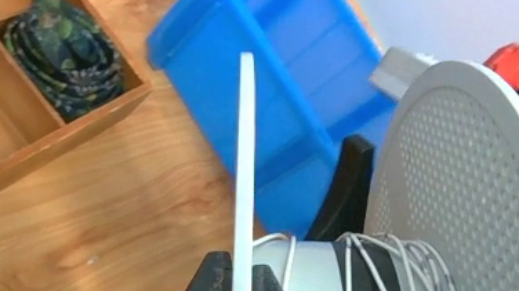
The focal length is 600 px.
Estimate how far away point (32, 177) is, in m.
0.412
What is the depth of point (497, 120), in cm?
14.4
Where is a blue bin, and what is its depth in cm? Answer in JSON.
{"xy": [296, 15], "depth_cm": 57.3}
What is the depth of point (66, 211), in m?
0.417
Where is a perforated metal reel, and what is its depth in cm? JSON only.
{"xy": [471, 195], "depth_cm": 15.8}
